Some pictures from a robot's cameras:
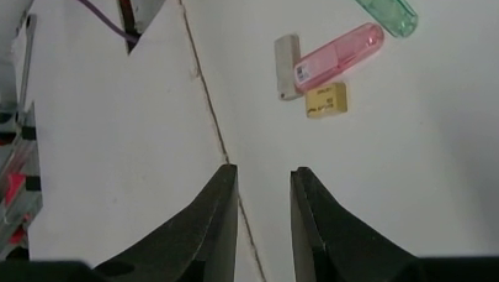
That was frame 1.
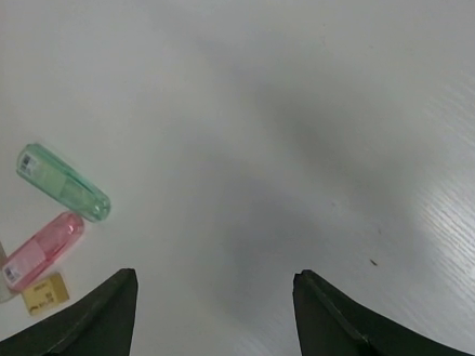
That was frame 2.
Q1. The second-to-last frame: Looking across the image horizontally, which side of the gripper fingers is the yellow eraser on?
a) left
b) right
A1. b

